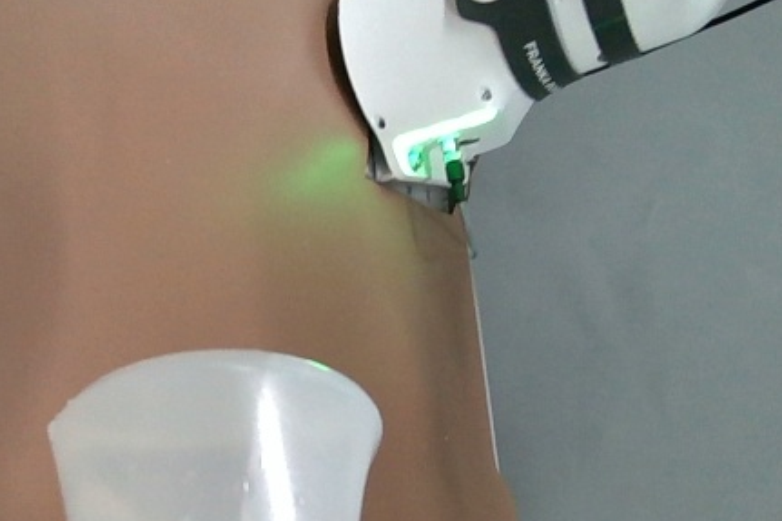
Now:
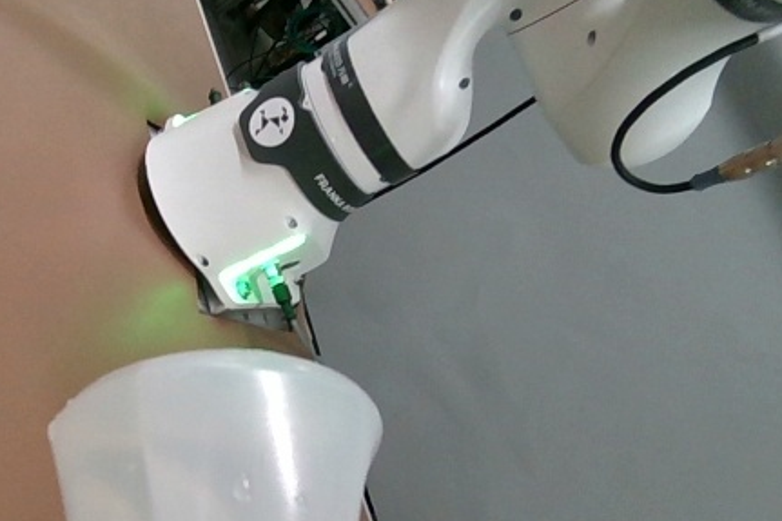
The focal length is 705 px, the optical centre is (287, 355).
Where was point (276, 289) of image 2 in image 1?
[450, 166]
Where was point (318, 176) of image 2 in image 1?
[529, 45]
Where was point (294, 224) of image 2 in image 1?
[488, 96]
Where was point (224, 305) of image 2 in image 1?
[391, 174]
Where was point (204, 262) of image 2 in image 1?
[380, 123]
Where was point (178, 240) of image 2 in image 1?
[358, 95]
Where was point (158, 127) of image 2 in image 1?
out of view
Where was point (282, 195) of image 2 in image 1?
[482, 60]
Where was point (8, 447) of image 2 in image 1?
[166, 284]
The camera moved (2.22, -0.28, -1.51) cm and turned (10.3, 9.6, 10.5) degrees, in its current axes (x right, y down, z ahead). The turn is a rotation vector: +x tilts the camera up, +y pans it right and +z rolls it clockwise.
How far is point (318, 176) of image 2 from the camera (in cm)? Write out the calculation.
In image 1: (529, 45)
Lens distortion: small
Without the rotation = (529, 45) rotated by (-10.3, -9.6, -10.5) degrees = (350, 170)
Shift in x = 350 − 318 = 32 px
Pixels from centre = 350 − 287 = 63 px
Depth = (focal length × move right − pixels from centre × move ahead) ÷ shift = (705 × 2.22 − 63 × (-1.51)) ÷ 32 = (1565.1 − (-95.13)) ÷ 32 = 1660.23 ÷ 32 = 51.9 cm
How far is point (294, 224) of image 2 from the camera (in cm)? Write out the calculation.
In image 1: (488, 96)
Lens distortion: small
Without the rotation = (488, 96) rotated by (-10.3, -9.6, -10.5) degrees = (324, 218)
Shift in x = 324 − 294 = 30 px
Pixels from centre = 324 − 287 = 37 px
Depth = (focal length × move right − pixels from centre × move ahead) ÷ shift = (705 × 2.22 − 37 × (-1.51)) ÷ 30 = (1565.1 − (-55.87)) ÷ 30 = 1620.97 ÷ 30 = 54.0 cm
